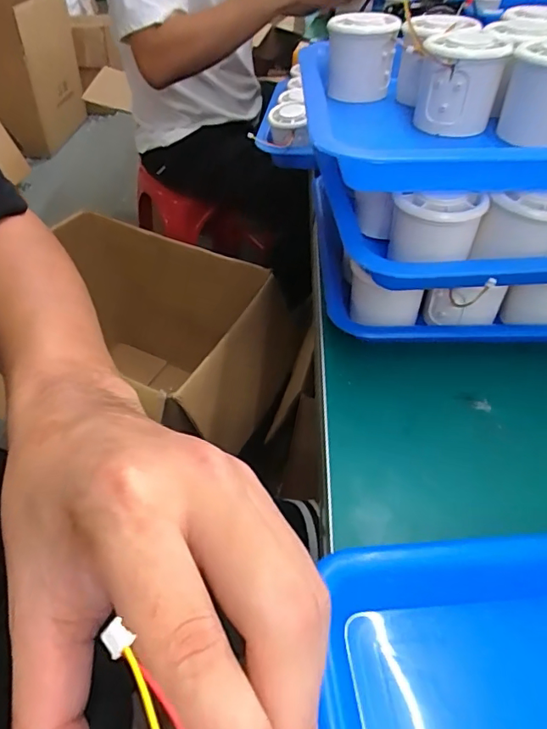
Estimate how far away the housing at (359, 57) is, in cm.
43.0
